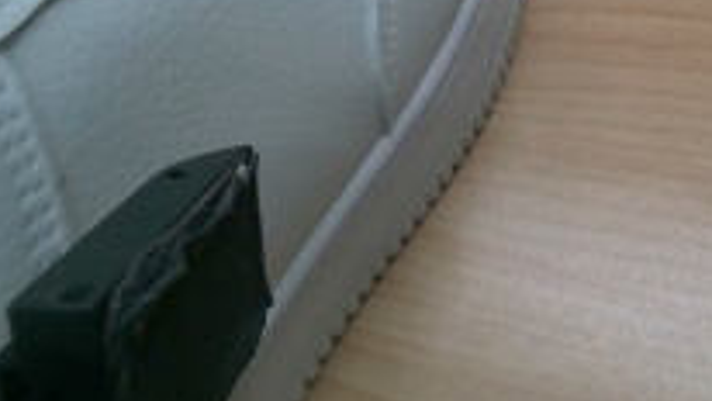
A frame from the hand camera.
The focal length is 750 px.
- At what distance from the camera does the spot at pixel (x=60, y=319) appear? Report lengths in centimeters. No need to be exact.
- Around 7 centimeters.
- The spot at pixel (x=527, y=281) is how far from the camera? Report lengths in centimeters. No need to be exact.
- Around 16 centimeters.
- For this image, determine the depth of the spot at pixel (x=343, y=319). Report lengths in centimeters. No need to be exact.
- Around 16 centimeters.
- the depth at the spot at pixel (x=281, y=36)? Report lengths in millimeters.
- Around 113 millimeters.
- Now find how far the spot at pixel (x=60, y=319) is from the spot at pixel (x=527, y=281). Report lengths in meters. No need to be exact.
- Around 0.11 meters.
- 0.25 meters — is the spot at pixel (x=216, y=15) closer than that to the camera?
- Yes.
